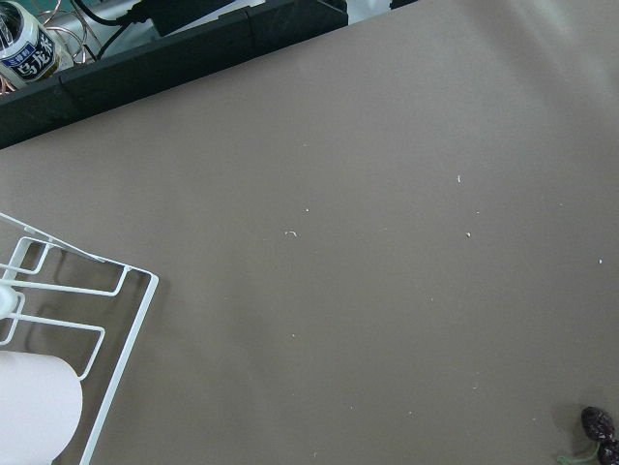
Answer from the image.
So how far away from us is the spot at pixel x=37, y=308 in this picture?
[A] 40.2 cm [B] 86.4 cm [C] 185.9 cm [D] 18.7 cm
[A] 40.2 cm
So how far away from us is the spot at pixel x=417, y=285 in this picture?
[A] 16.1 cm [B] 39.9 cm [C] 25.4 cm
[B] 39.9 cm
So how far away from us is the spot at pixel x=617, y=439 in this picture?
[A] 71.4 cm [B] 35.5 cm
[B] 35.5 cm
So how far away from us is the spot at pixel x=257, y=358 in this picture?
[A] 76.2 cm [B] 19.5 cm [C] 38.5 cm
[C] 38.5 cm
